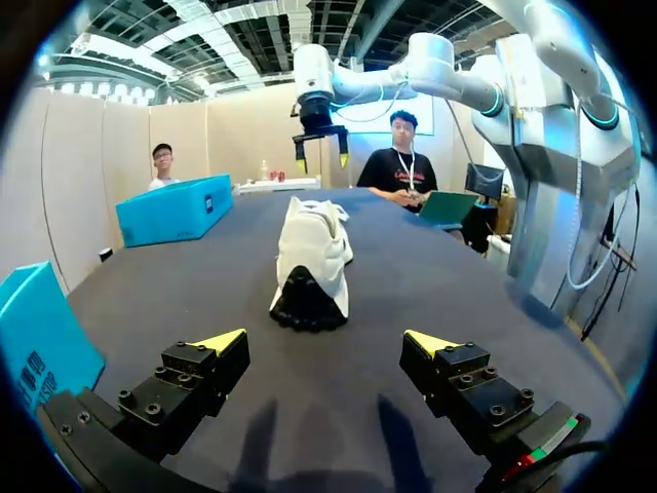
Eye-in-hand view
Operator: Looking at this photo, what's the depth of pixel (209, 301)?
Robot: 27.0 cm
Operator: the depth at pixel (356, 77)?
Robot: 50.5 cm
Operator: Where along the depth axis is pixel (205, 83), counting from the camera?
Robot: 343.6 cm
Operator: At what distance from the camera does pixel (360, 434) appear?
Robot: 11.9 cm
Operator: Would you say pixel (179, 233) is behind pixel (143, 300), depth-wise, from the camera's view? Reply YES or NO.
Robot: YES
Operator: Depth estimate for pixel (228, 257), please.
Robot: 40.1 cm
Operator: What's the as-the-crow-flies distance from pixel (209, 301) to pixel (356, 77)?
Robot: 69.8 cm
